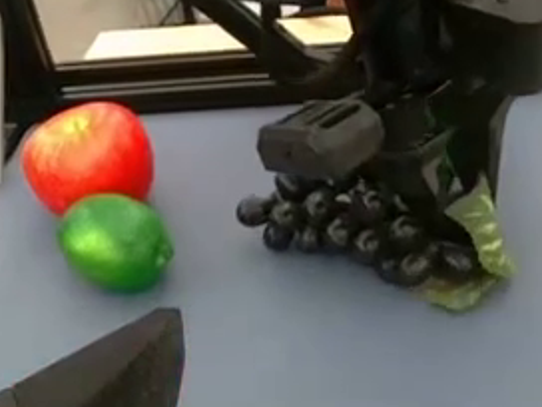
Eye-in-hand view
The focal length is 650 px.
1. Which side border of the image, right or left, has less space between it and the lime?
left
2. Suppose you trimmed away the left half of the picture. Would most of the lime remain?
no
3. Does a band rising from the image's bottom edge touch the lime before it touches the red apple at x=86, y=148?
yes
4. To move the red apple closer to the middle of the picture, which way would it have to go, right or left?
right
